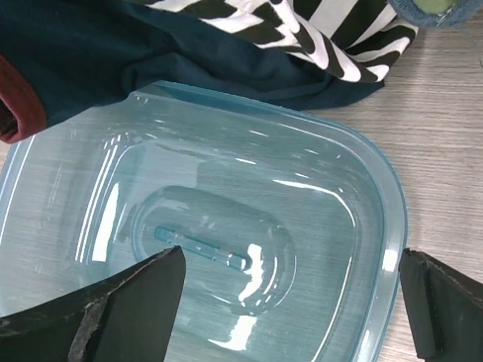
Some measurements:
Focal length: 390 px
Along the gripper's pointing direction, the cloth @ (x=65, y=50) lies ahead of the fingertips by 14 cm.
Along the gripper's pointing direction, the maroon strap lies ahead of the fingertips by 9 cm.
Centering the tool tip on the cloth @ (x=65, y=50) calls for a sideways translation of 14 cm left.
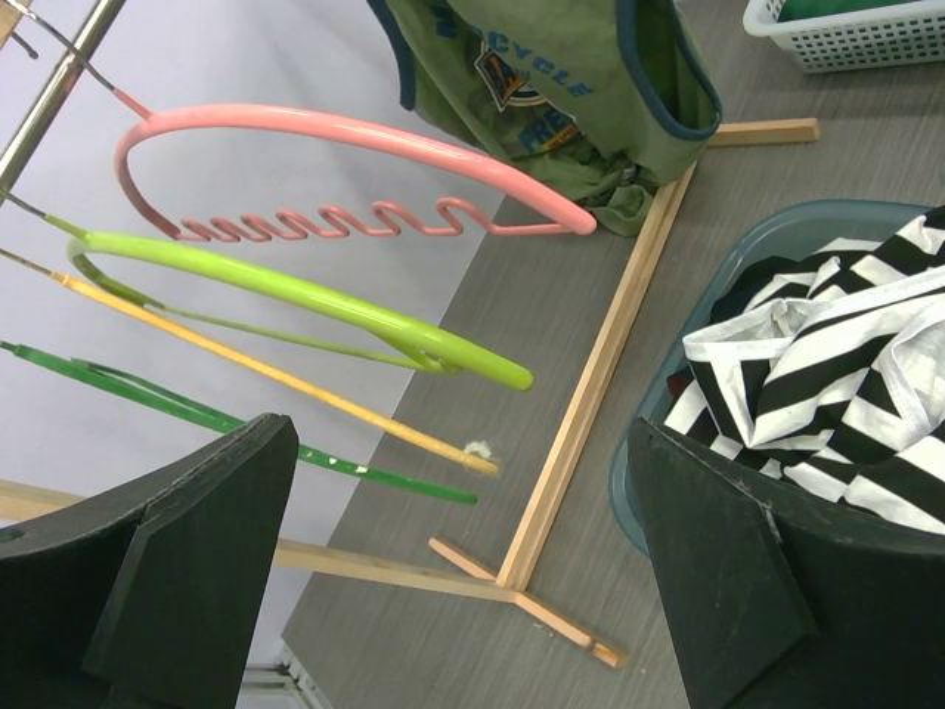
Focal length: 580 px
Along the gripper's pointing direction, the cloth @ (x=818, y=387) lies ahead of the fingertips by 13 cm.
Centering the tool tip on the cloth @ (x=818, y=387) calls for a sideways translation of 22 cm right.
